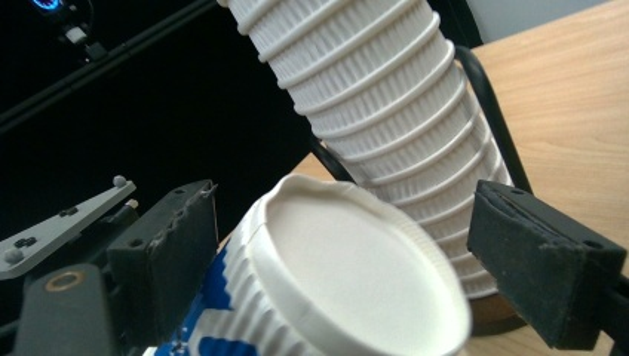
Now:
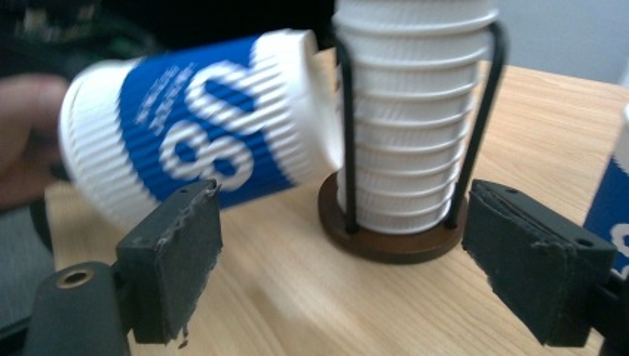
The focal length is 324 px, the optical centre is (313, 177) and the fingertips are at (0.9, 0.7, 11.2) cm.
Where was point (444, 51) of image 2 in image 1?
[405, 81]
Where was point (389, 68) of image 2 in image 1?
[360, 129]
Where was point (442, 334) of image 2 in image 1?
out of view
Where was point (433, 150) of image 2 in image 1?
[464, 173]
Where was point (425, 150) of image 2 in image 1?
[454, 178]
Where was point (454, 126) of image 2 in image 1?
[473, 136]
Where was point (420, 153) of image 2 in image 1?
[451, 184]
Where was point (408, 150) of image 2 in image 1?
[435, 191]
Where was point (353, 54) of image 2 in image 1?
[314, 135]
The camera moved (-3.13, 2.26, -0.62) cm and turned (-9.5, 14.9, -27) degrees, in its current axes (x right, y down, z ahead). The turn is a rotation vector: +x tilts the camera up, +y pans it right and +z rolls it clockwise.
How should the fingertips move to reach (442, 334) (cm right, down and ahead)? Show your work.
Match in image 1: out of view, so can't triangulate
Estimated depth ≈ 16.3 cm
Right of the camera = (x − centre x) × depth ÷ focal length = (442 − 313) × 16.3 ÷ 324 = 6.5 cm
Down from the camera = (y − centre y) × depth ÷ focal length = (334 − 177) × 16.3 ÷ 324 = 7.9 cm
From the fingertips = (right, down, depth) − fingertips = (6.5, 7.9, 16.3) − (0.9, 0.7, 11.2) = (5.6, 7.2, 5.1) cm
Between the fingers? no
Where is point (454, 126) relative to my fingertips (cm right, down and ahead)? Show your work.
Match in image 1: (473, 136)
Lens distortion: small
Without the rotation = (473, 136) rotated by (9.5, -14.9, 27) degrees = (395, 142)
Disparity in x = 395 − 454 = -59 px
Pixels from centre = 395 − 313 = 82 px
Depth = (focal length × move right − pixels from centre × move ahead) ÷ disparity = (324 × (-3.13) − 82 × (-0.62)) ÷ (-59) = (-1014.12 − (-50.84)) ÷ (-59) = -963.28 ÷ (-59) = 16.3 cm
Right of the camera = (x − centre x) × depth ÷ focal length = (454 − 313) × 16.3 ÷ 324 = 7.1 cm
Down from the camera = (y − centre y) × depth ÷ focal length = (126 − 177) × 16.3 ÷ 324 = -2.6 cm
From the fingertips = (right, down, depth) − fingertips = (7.1, -2.6, 16.3) − (0.9, 0.7, 11.2) = (6.2, -3.3, 5.1) cm
Between the fingers? no
